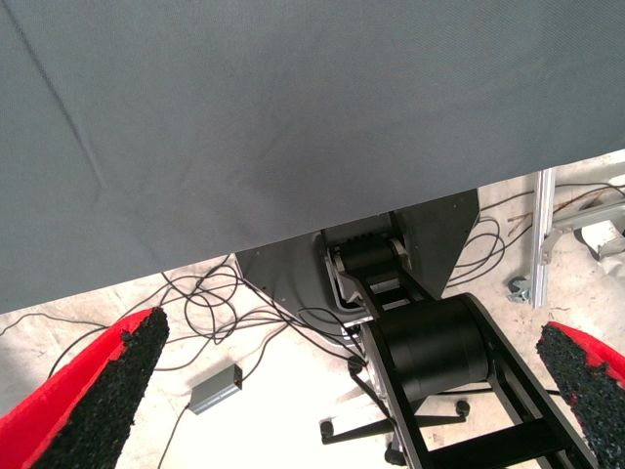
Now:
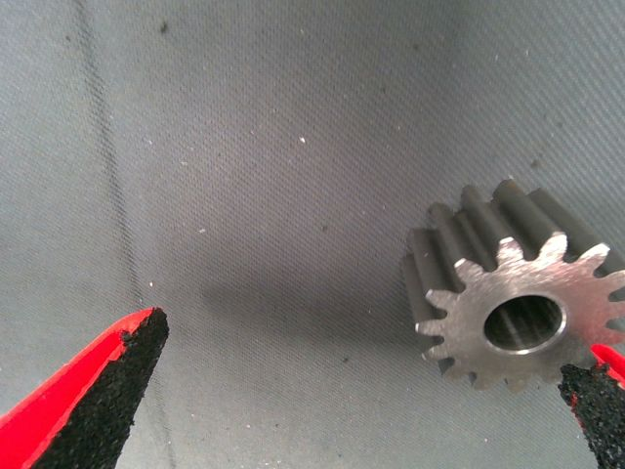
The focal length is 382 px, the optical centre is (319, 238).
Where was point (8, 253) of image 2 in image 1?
out of view
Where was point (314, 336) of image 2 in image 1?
out of view
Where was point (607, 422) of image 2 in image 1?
on the gripper
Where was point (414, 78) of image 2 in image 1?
out of view
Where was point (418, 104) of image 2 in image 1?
out of view
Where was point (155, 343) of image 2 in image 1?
on the gripper
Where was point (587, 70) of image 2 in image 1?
out of view
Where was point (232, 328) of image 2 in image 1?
out of view
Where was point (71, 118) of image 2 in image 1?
out of view
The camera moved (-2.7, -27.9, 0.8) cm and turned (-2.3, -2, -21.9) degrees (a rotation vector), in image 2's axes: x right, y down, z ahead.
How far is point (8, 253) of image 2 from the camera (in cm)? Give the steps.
Match in image 1: out of view, so can't triangulate
Estimated depth ≈ 10.3 cm
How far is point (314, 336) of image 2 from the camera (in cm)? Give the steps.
Match in image 1: out of view, so can't triangulate
Estimated depth ≈ 11.2 cm
